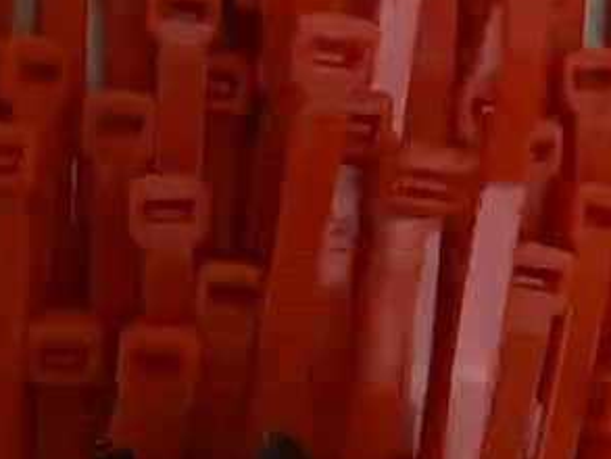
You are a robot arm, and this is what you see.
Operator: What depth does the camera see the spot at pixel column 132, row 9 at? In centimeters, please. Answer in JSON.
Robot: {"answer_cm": 10.2}
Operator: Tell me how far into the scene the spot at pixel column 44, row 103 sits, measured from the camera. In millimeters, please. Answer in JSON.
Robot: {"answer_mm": 96}
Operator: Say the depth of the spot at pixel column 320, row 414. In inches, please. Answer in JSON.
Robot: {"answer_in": 4.0}
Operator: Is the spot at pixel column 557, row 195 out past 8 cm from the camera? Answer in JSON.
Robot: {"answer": true}
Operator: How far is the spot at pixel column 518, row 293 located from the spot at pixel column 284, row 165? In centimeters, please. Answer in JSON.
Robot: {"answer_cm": 3.5}
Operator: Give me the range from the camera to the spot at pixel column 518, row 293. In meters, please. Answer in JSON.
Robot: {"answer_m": 0.107}
